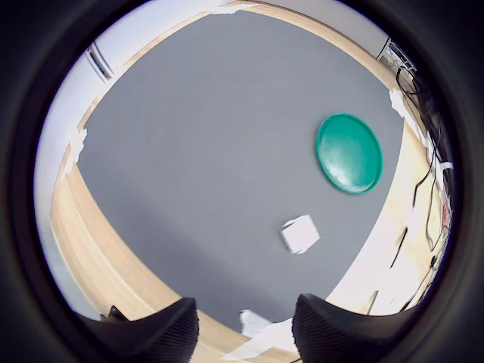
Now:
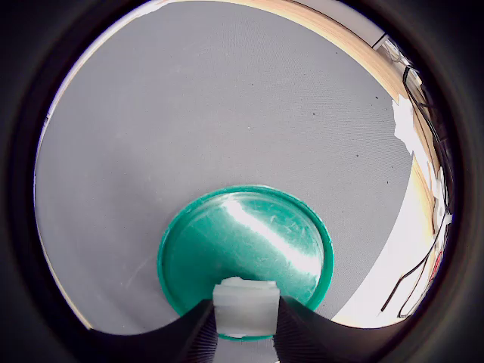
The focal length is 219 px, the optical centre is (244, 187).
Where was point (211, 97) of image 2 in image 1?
[319, 82]
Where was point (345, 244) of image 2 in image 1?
[381, 147]
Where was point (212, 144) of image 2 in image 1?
[327, 100]
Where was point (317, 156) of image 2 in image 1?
[362, 110]
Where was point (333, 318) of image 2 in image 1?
[389, 191]
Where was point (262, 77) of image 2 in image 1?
[335, 78]
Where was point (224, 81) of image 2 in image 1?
[322, 77]
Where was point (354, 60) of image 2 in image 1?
[367, 71]
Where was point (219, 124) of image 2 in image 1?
[327, 93]
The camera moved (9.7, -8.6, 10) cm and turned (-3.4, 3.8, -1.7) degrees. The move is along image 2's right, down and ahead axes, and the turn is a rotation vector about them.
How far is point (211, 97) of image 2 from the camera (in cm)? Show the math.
Match in image 1: (319, 82)
Lens distortion: too large to triangulate
Depth by eye ≈ 10.3 cm
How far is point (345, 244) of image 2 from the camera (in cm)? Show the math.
Match in image 1: (381, 147)
Lens distortion: too large to triangulate
Depth by eye ≈ 10.0 cm
